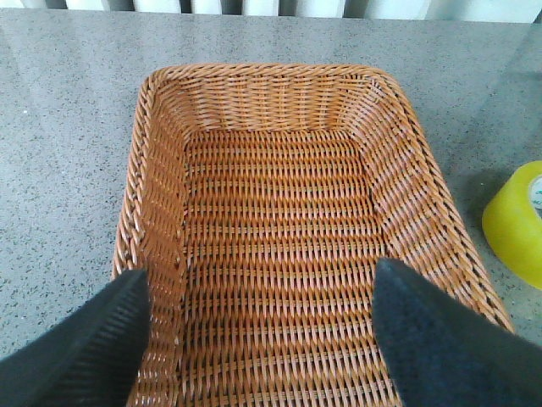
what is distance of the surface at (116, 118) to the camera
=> It's 43.6 centimetres away.
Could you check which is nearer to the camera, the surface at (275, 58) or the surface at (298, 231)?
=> The surface at (298, 231), it seems.
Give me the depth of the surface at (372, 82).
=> About 40.8 centimetres from the camera.
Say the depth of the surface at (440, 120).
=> I'd say 47.4 centimetres.
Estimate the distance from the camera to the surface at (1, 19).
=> Looks like 52.7 centimetres.
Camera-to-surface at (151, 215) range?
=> The depth is 30.5 centimetres.
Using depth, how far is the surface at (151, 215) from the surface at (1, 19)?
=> Around 40.8 centimetres.
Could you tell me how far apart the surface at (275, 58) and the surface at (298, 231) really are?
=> It's about 26.6 centimetres.
